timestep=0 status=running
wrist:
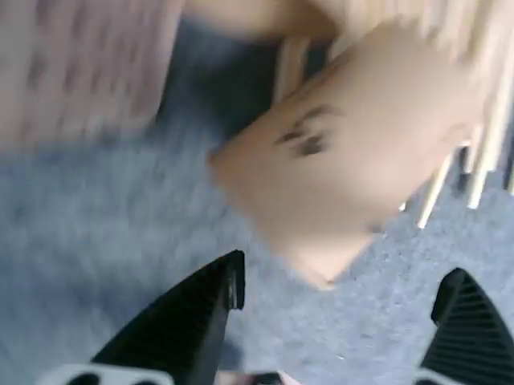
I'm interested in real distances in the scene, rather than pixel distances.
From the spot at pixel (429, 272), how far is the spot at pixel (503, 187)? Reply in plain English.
The segment joining the spot at pixel (429, 272) and the spot at pixel (503, 187) has a length of 5.8 cm.
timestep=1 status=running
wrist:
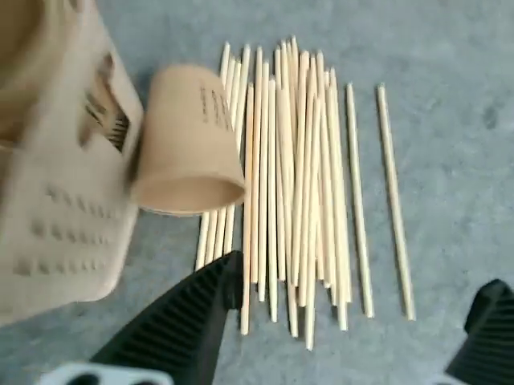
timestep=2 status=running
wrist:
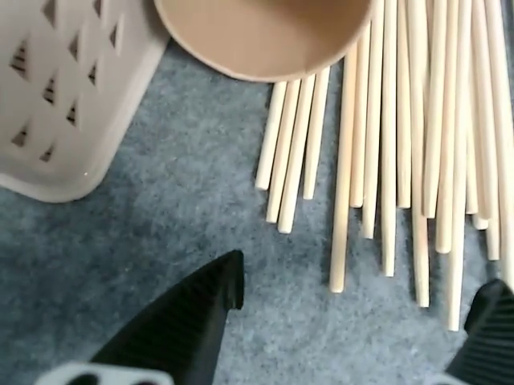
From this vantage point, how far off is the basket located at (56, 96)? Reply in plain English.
Seen from the camera, the basket located at (56, 96) lies at a depth of 10.7 cm.
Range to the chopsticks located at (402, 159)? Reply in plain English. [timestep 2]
The camera sees the chopsticks located at (402, 159) at a depth of 15.4 cm.
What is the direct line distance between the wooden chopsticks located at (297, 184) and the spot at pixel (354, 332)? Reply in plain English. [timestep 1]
The distance of the wooden chopsticks located at (297, 184) from the spot at pixel (354, 332) is about 11.7 cm.
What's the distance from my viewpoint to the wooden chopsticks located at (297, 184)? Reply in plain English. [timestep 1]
In camera coordinates, the wooden chopsticks located at (297, 184) have a depth of 28.1 cm.
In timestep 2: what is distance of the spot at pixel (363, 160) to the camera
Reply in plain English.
The depth of the spot at pixel (363, 160) is 15.2 cm.
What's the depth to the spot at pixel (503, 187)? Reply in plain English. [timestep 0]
The distance between the lens and the spot at pixel (503, 187) is 18.7 cm.
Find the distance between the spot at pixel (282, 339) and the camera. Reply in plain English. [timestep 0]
From the lens, the spot at pixel (282, 339) is about 21.1 cm away.
